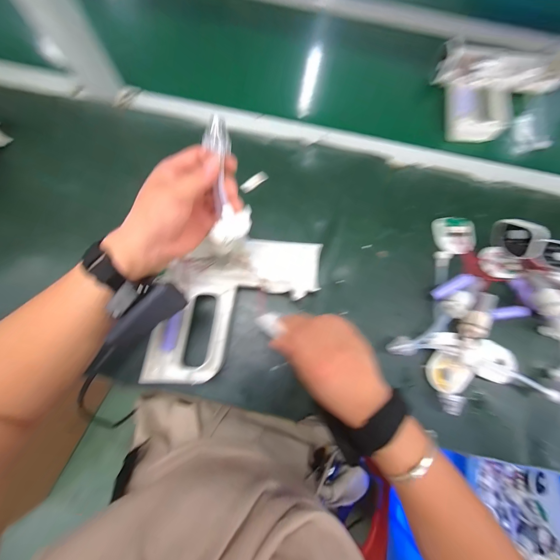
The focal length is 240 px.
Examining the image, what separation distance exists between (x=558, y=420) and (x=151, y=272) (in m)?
0.55

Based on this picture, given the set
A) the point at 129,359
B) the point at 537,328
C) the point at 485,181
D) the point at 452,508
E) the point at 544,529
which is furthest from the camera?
the point at 544,529

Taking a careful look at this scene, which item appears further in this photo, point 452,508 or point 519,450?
point 519,450

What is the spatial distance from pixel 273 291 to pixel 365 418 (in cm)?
17.4

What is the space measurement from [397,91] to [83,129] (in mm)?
718

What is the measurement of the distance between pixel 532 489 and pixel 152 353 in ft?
2.69

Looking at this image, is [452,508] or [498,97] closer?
[452,508]

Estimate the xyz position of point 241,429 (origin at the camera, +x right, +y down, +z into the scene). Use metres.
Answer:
(-0.061, 0.236, 0.388)

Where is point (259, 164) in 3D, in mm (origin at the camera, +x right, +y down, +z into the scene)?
(-32, -181, 383)

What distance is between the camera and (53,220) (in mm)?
405

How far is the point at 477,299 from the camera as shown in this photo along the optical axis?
13.13 inches

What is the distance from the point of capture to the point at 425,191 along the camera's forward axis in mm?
388

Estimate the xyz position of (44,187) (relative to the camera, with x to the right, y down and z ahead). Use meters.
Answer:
(-0.375, -0.147, 0.390)

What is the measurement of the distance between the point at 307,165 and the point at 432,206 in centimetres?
20.9

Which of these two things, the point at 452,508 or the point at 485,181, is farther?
the point at 485,181

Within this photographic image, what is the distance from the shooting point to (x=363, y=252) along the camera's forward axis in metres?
0.36

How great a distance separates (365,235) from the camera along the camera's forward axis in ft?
1.21

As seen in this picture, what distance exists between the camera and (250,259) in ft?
1.07

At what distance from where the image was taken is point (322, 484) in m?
0.36

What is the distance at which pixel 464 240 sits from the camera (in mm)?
365

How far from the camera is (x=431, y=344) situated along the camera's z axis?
318 mm

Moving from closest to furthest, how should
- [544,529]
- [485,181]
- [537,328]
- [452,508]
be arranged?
1. [452,508]
2. [537,328]
3. [485,181]
4. [544,529]

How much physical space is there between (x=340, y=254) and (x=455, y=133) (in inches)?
11.53
